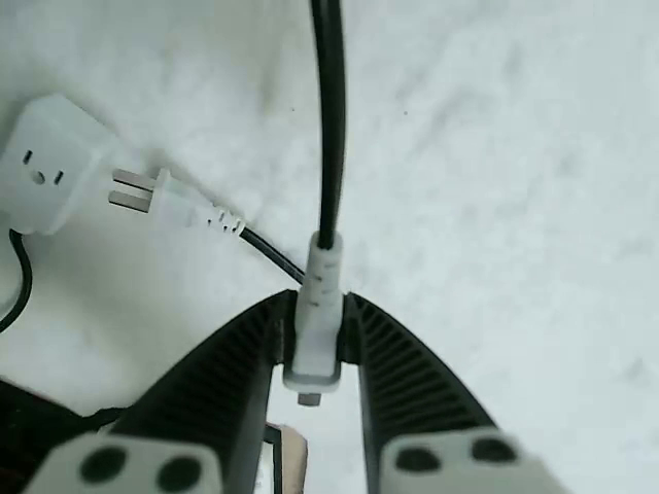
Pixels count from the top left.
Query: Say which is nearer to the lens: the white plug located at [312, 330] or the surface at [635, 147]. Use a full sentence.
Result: The nearer to the camera, of the white plug located at [312, 330] and the surface at [635, 147], is the white plug located at [312, 330].
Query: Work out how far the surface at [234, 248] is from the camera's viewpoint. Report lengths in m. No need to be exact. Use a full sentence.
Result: From the viewpoint of this photo, the surface at [234, 248] is 0.21 meters away.
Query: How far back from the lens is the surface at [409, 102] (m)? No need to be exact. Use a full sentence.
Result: The estimated depth of the surface at [409, 102] from the camera is 0.18 meters.
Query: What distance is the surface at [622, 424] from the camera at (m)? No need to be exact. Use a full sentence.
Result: The surface at [622, 424] lies at roughly 0.25 meters from the camera.
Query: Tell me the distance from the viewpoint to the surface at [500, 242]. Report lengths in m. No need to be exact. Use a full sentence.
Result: In this image, the depth of the surface at [500, 242] is roughly 0.20 meters.
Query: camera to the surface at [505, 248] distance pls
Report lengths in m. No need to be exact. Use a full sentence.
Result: The estimated depth of the surface at [505, 248] from the camera is 0.21 meters.
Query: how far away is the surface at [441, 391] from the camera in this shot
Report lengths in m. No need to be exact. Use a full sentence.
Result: Relative to the camera, the surface at [441, 391] sits at a depth of 0.09 meters.
